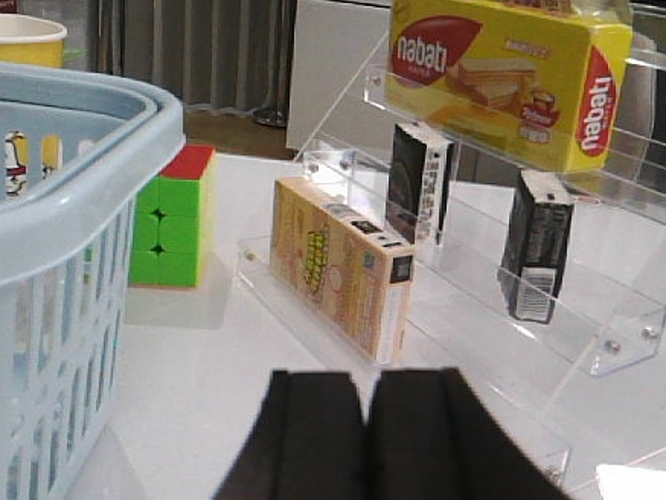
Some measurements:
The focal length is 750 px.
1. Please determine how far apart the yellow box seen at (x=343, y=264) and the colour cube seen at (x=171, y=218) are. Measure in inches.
5.5 inches
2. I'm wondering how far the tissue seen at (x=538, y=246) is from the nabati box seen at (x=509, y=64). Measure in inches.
5.4 inches
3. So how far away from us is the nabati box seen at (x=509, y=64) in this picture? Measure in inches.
18.8 inches
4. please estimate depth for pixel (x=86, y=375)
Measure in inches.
13.8 inches
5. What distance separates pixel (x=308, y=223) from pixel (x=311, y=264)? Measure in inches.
1.2 inches
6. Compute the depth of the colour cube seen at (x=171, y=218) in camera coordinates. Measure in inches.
22.0 inches
